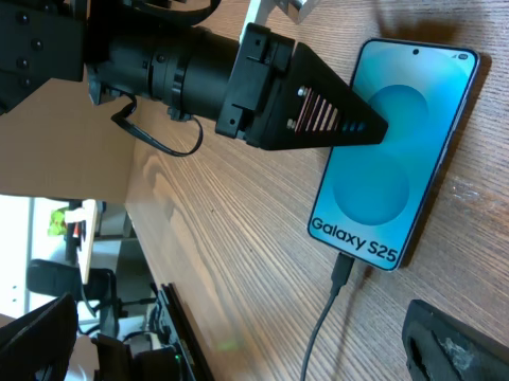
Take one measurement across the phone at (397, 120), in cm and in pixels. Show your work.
Real size ≈ 14.1 cm
Endpoints: (351, 254), (424, 43)
Size in the image = √((424 − 351)² + (254 − 43)²) = 223 px
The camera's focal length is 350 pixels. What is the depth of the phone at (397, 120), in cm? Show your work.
Distance = focal length × real size ÷ size in the image = 350 × 14.1 ÷ 223 = 22.1 cm
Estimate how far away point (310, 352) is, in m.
0.293
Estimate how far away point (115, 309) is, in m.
2.469
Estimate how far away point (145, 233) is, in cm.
75.1
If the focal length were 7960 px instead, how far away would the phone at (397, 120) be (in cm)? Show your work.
Distance = focal length × real size ÷ size in the image = 7960 × 14.1 ÷ 223 = 503.3 cm
